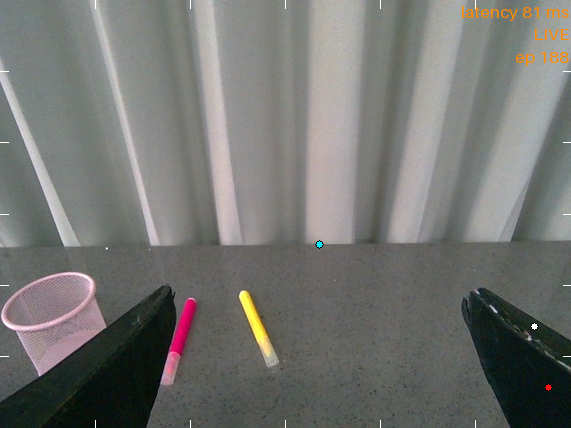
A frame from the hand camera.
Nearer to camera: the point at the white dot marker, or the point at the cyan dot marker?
point at the white dot marker
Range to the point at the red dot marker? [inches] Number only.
2.8
